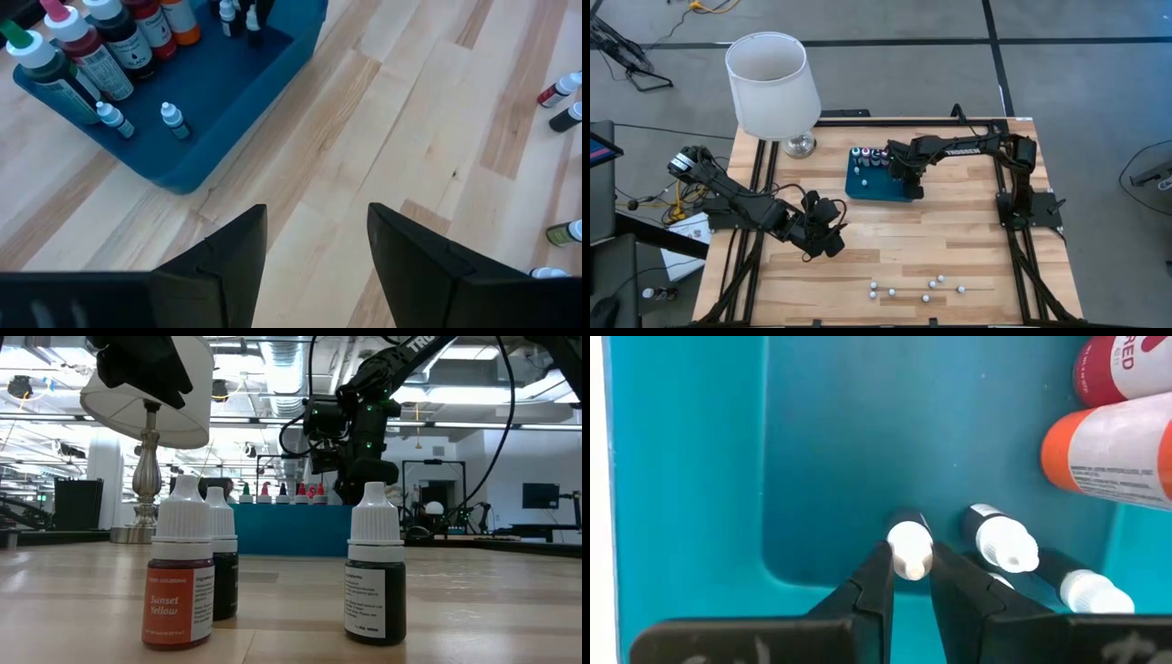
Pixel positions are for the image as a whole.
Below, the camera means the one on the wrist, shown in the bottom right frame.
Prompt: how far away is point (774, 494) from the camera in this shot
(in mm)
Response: 134 mm

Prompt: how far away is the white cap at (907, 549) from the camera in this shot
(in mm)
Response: 97 mm

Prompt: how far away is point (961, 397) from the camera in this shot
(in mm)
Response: 128 mm

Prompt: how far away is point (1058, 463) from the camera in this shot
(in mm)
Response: 116 mm

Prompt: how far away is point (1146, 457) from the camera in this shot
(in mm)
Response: 79 mm

